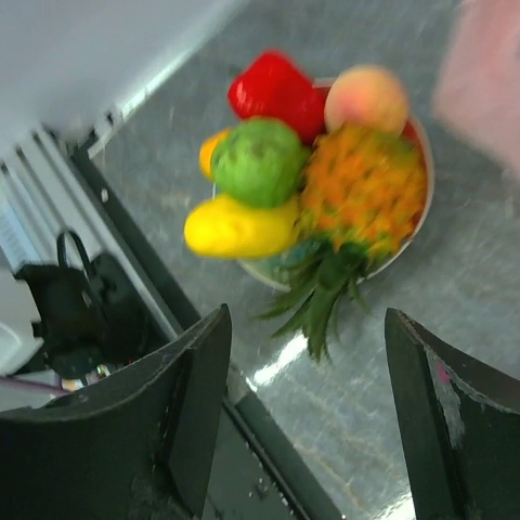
Input: Should a gripper that must stay clear of the pineapple avoid moving right from the green fruit near 258,163, as seen by the camera?
Output: Yes.
Input: Which direction, right or left, in the camera's frame, would you tell someone to slide the gripper so it sits level with the yellow mango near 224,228 side to side?
Output: Left.
Input: To crop this photo so the pineapple is cut out but the red pepper near 273,89 stays in, which side should be trimmed: right or left?
Output: Right.
Input: For the yellow mango to stay on its side of the gripper but get farther away, must it move right or left in the camera's view?
Output: Left.
Input: With image rows numbered from the top starting at zero, is the row number of the red pepper near 273,89 smaller than that of the yellow mango?
Output: Yes.
